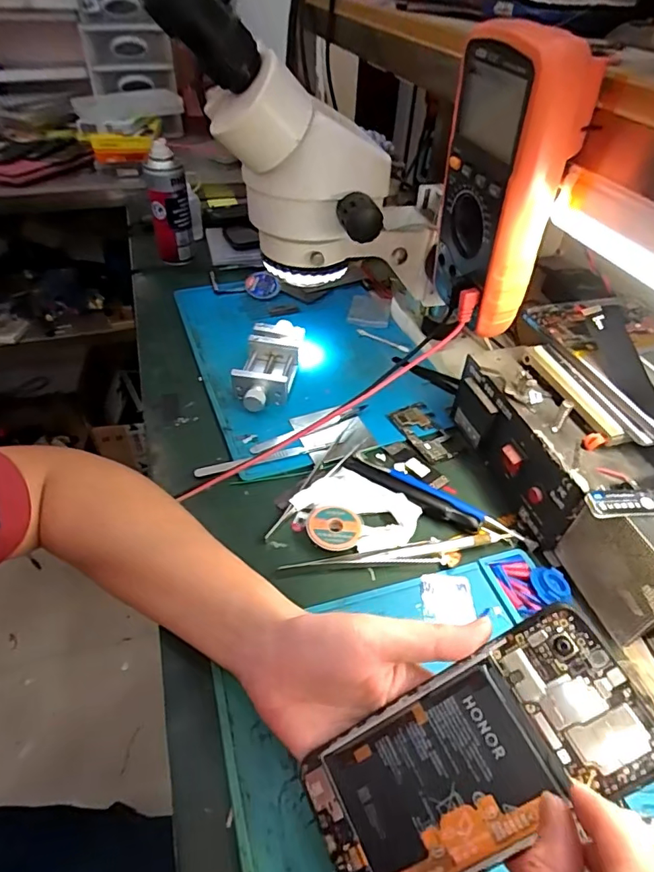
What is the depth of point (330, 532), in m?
0.397
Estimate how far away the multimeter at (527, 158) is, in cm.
33.9
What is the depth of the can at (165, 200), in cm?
68.5
